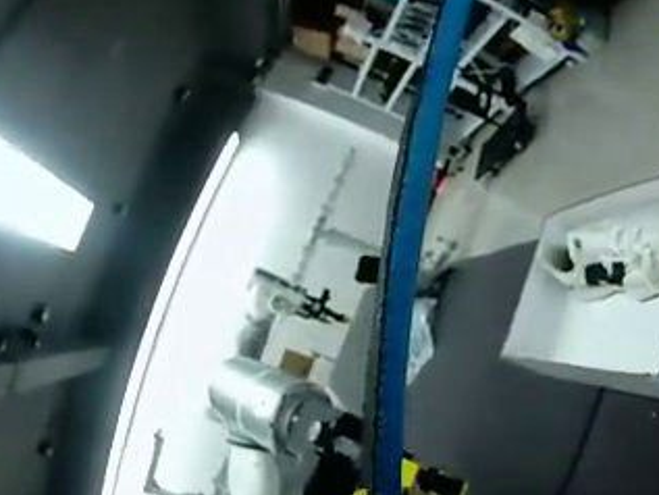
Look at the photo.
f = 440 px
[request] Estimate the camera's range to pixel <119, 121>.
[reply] 383 centimetres.
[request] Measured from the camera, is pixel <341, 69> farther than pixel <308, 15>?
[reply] Yep.
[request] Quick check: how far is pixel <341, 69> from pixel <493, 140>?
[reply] About 234 centimetres.
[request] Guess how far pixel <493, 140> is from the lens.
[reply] It's roughly 388 centimetres from the lens.
